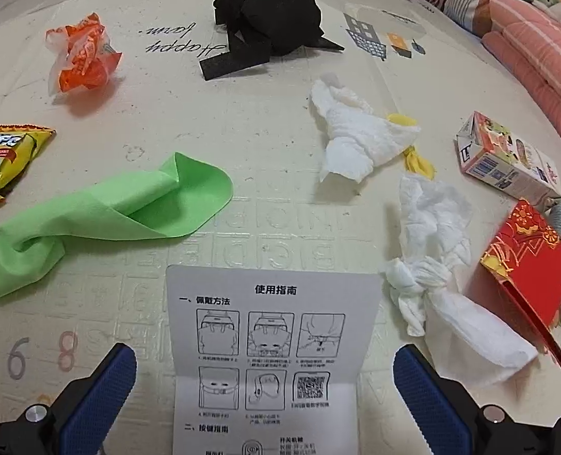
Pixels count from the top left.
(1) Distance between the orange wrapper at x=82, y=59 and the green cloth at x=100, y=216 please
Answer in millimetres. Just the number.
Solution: 135
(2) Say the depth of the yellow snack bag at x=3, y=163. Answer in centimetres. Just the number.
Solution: 15.4
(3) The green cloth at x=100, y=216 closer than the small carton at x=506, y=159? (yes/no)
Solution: Yes
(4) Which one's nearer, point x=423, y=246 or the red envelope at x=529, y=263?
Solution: point x=423, y=246
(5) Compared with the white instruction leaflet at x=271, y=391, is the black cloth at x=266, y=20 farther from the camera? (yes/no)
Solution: Yes
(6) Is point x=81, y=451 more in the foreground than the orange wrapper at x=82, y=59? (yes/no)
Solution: Yes
